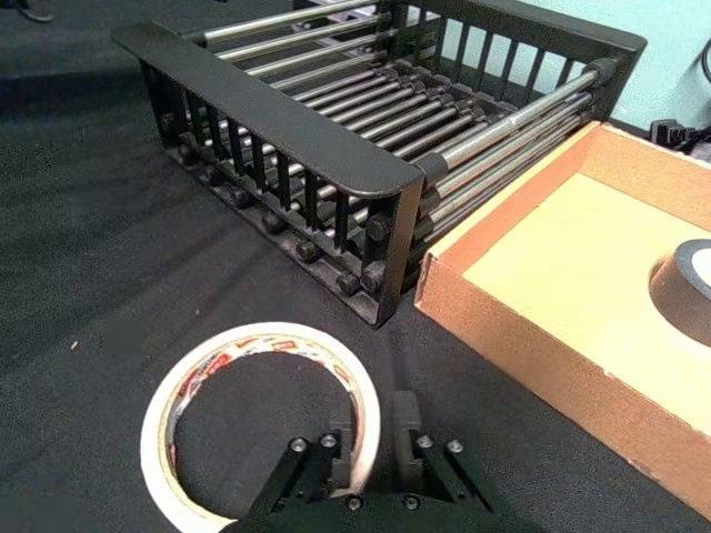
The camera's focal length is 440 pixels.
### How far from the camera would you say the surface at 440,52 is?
390 mm.

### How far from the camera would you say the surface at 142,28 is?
258 mm.

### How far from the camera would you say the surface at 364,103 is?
374 mm.

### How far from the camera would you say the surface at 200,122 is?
288 mm.

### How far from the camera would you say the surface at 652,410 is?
158 mm.

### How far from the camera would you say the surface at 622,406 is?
166 mm.

